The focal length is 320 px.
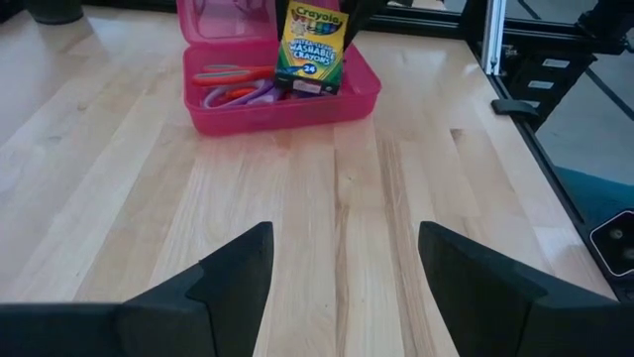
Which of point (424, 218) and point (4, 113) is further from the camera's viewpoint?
point (4, 113)

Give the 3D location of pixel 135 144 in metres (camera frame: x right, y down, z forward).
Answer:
(-0.189, -0.038, 0.327)

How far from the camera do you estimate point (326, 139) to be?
0.355 m

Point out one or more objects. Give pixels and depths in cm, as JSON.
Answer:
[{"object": "pink case", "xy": [248, 113], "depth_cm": 32.9}]

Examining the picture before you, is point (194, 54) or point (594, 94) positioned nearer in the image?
point (194, 54)

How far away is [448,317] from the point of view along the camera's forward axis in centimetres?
8.9

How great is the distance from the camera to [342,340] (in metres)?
0.221

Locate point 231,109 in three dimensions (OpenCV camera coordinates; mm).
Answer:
(-89, -72, 322)

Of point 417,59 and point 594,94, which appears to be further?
point 594,94

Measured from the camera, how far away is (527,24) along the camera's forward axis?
0.568 meters

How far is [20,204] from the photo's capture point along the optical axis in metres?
0.270

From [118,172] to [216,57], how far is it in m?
0.188

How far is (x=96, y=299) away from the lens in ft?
0.736

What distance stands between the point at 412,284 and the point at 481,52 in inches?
16.58

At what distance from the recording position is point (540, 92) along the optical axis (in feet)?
1.999

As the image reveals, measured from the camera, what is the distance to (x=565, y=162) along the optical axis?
1.639 meters

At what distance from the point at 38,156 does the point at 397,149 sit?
361mm

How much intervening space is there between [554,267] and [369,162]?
18.8 cm
